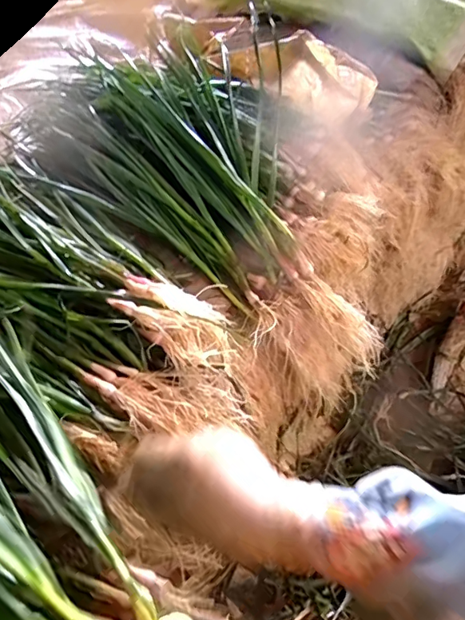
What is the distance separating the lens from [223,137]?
0.618 meters

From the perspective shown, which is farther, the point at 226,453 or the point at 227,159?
the point at 227,159

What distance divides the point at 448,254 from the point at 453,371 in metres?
0.211

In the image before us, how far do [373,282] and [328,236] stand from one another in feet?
0.987

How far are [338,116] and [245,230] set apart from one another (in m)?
0.289

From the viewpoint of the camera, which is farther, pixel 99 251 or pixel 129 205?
pixel 129 205

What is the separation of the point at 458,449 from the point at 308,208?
0.433 metres

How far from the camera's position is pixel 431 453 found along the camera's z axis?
29.45 inches

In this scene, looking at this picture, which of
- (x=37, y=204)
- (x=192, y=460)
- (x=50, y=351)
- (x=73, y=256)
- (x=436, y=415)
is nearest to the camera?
(x=192, y=460)

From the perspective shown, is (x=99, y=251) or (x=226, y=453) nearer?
(x=226, y=453)

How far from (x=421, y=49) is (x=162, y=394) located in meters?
0.727

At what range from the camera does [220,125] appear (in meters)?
0.622

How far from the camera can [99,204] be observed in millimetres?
582

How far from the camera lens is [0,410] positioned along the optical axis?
15.91 inches

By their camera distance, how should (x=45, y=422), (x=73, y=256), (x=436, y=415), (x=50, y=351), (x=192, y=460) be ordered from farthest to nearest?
(x=436, y=415) → (x=73, y=256) → (x=50, y=351) → (x=45, y=422) → (x=192, y=460)

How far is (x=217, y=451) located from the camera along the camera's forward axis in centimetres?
33.2

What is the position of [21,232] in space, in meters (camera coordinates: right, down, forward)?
(-0.222, -0.081, 0.516)

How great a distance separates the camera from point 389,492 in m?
0.306

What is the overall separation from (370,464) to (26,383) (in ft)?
1.801

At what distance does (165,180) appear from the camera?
0.593 meters

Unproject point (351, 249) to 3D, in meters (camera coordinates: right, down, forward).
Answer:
(0.151, -0.077, 0.624)

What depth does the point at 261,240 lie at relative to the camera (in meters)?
0.569

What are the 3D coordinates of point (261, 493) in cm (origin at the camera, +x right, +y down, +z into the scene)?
(1.9, 11.9, 31.8)
